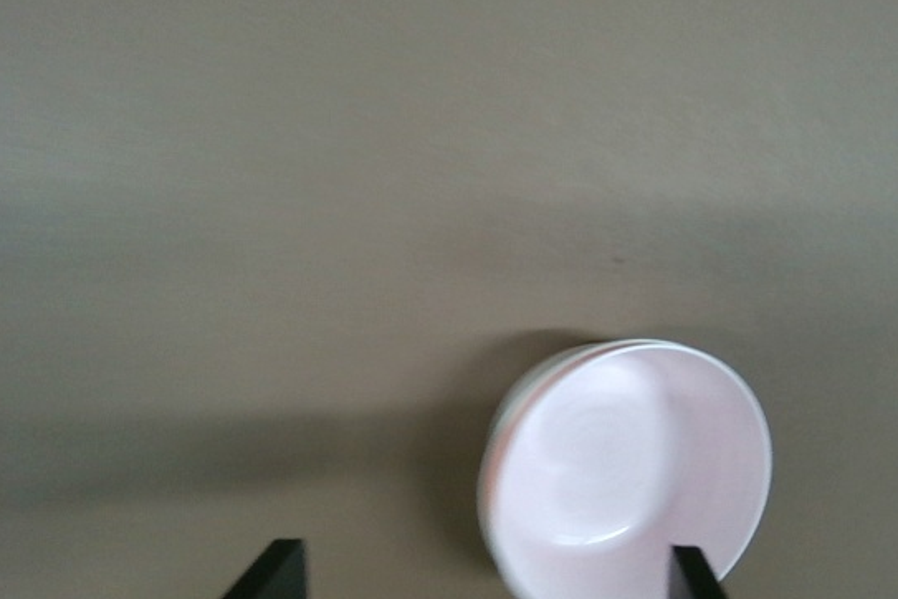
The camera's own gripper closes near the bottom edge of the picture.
- Compute the distance between the fingertips and the white bowl @ [526, 396]. Answer in a sentence.
- The gap between the jaw tips and the white bowl @ [526, 396] is about 93 mm.
